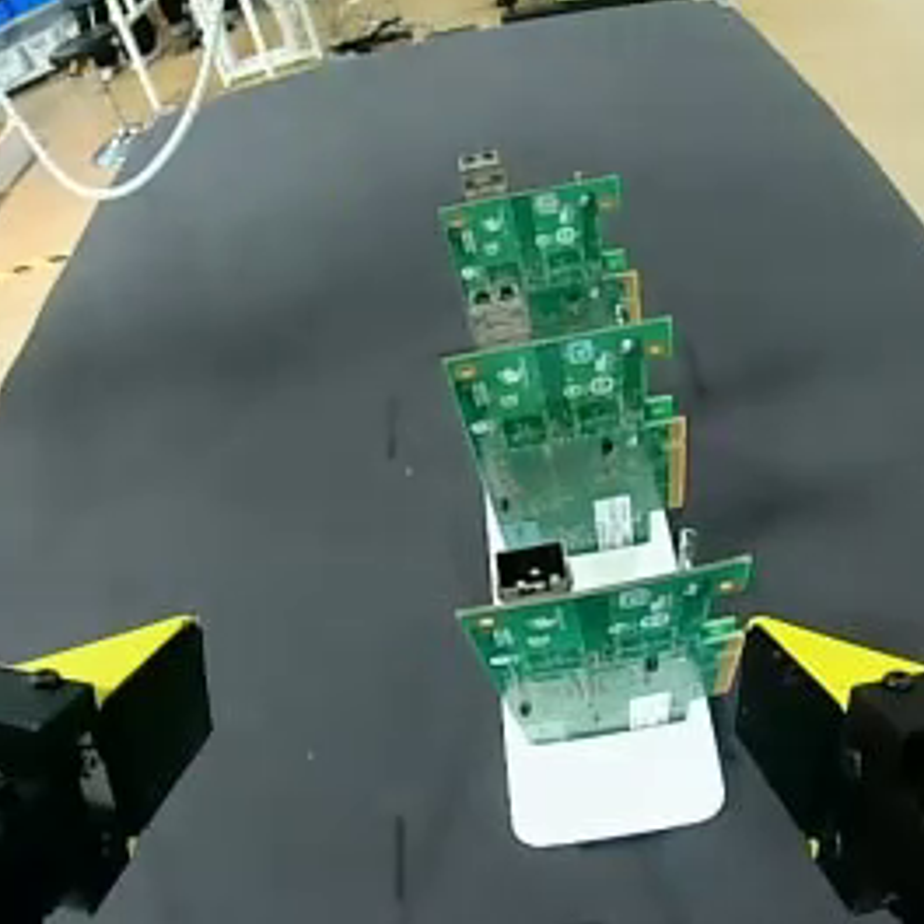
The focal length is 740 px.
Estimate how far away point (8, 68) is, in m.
3.344
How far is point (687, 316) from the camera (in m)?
0.403
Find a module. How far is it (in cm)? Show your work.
Location: (582, 456)
Opposite edges: (476, 462), (683, 425)
Span in the image = √((683 − 476)² + (462 − 425)²) = 210 px
Real span ≈ 6.7 cm
Distance = focal length × real span ÷ span in the image = 740 × 6.7 ÷ 210 = 23.6 cm
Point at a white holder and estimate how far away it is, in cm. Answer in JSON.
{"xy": [628, 782], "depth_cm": 23.8}
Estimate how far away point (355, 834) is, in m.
0.245
